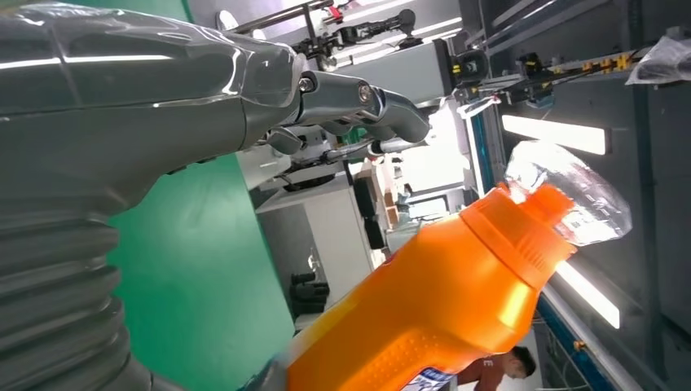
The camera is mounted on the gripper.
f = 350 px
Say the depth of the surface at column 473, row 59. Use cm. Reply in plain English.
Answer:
Roughly 149 cm.
